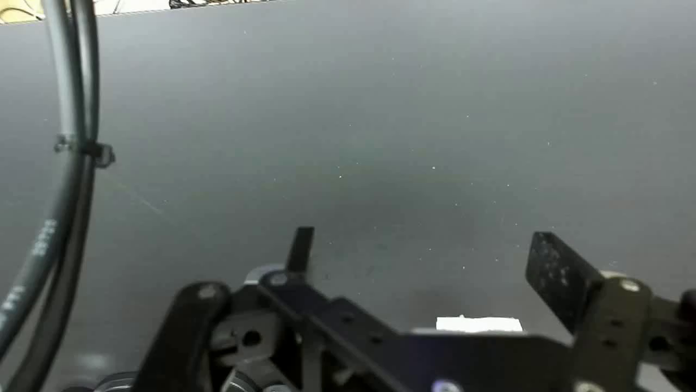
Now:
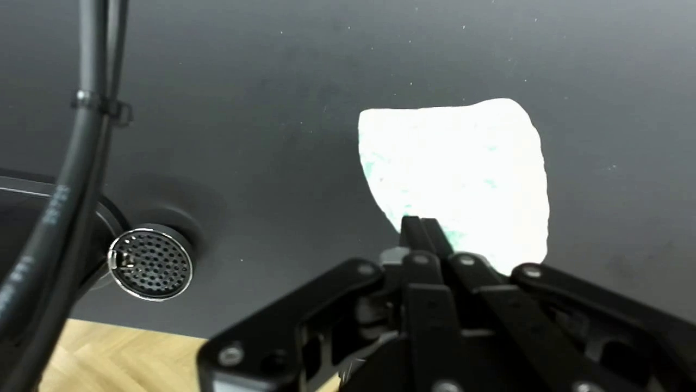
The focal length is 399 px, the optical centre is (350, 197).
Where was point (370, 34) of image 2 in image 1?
[390, 226]
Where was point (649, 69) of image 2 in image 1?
[613, 190]
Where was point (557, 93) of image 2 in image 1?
[544, 225]
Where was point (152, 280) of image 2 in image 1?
out of view
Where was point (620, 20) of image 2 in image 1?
[575, 166]
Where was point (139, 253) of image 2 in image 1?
out of view
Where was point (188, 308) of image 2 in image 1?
out of view
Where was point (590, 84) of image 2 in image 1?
[568, 212]
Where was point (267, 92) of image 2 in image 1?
[331, 280]
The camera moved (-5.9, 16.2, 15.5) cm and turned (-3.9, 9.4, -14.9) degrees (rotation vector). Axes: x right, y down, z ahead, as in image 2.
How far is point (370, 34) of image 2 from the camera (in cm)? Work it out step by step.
Match in image 1: (390, 226)
Lens distortion: small
Without the rotation = (390, 226) rotated by (3.9, -9.4, 14.9) degrees = (320, 200)
Parallax in y = 200 − 34 = 166 px
Pixels from centre = 200 − 197 = 3 px
Depth = (focal length × move down − pixels from centre × move ahead) ÷ parallax = (399 × 16.2 − 3 × 15.5) ÷ 166 = (6463.8 − 46.5) ÷ 166 = 6417.3 ÷ 166 = 38.7 cm
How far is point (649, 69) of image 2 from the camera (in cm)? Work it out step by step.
Match in image 1: (613, 190)
Lens distortion: small
Without the rotation = (613, 190) rotated by (3.9, -9.4, 14.9) degrees = (525, 219)
Parallax in y = 219 − 69 = 150 px
Pixels from centre = 219 − 197 = 22 px
Depth = (focal length × move down − pixels from centre × move ahead) ÷ parallax = (399 × 16.2 − 22 × 15.5) ÷ 150 = (6463.8 − 341) ÷ 150 = 6122.8 ÷ 150 = 40.8 cm
